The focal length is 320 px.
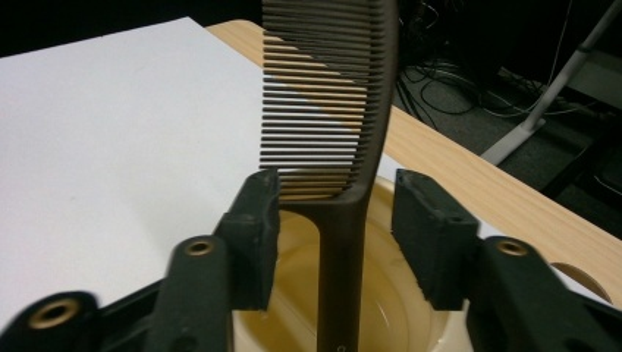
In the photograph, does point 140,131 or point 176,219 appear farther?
point 140,131

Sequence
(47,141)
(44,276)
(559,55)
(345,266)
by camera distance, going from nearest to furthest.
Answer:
1. (345,266)
2. (44,276)
3. (47,141)
4. (559,55)

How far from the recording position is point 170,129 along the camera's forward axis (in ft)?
0.974

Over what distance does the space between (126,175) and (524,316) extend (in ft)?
0.905

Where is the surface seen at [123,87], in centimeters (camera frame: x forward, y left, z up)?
(33.5, 19.7, 9.3)

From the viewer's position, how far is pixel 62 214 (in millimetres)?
227

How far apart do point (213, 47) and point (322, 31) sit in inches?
14.11

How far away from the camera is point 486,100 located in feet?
5.034

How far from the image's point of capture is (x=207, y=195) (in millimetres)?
248

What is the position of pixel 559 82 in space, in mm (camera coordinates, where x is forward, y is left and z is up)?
(1183, -932, 347)

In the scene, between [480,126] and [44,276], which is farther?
[480,126]

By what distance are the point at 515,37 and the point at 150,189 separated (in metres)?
1.441

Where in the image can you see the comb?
[330, 125]

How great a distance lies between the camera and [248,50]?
436 mm

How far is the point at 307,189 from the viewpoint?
10.7 centimetres

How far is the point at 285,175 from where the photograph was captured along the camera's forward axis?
10.5 cm

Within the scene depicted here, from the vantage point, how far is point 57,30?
1.646 ft

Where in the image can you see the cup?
[396,308]

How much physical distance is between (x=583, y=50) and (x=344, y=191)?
1.422m
